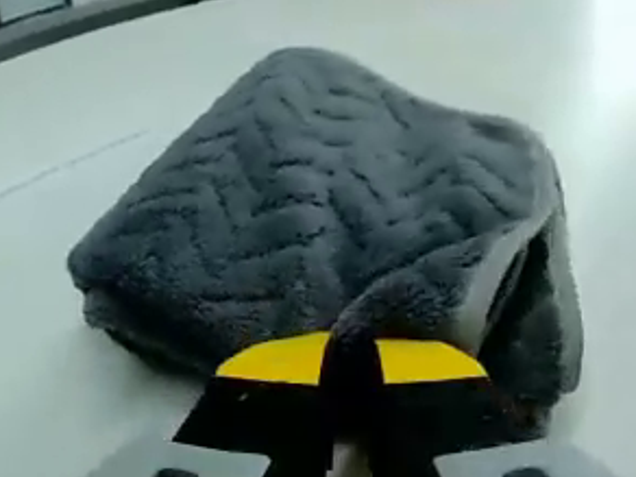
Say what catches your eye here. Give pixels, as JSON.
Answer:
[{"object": "towel", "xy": [338, 205]}]

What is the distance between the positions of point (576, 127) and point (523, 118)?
0.146ft

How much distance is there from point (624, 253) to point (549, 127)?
155 mm

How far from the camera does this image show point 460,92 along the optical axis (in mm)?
389

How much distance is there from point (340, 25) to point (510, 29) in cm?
26.2

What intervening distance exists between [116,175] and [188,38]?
449 millimetres

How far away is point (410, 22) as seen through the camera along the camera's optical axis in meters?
0.633

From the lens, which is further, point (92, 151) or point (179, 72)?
point (179, 72)

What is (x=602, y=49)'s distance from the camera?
485 mm

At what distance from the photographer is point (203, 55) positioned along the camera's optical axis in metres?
0.561

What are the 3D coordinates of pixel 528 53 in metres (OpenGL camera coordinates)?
(0.253, 0.212, -0.479)

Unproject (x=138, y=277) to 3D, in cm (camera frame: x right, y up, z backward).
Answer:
(-6.0, -1.5, -14.8)

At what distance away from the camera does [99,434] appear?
151 millimetres

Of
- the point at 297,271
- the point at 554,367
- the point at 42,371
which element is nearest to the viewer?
the point at 554,367

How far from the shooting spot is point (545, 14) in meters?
0.669

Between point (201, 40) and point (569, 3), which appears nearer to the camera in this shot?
point (201, 40)

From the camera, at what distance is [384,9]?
73.5 centimetres

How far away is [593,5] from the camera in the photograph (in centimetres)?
74.8
